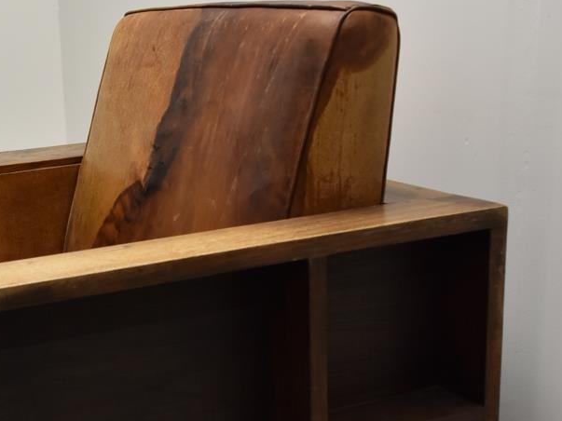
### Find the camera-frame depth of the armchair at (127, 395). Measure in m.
1.88

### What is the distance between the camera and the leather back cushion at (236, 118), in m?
1.95

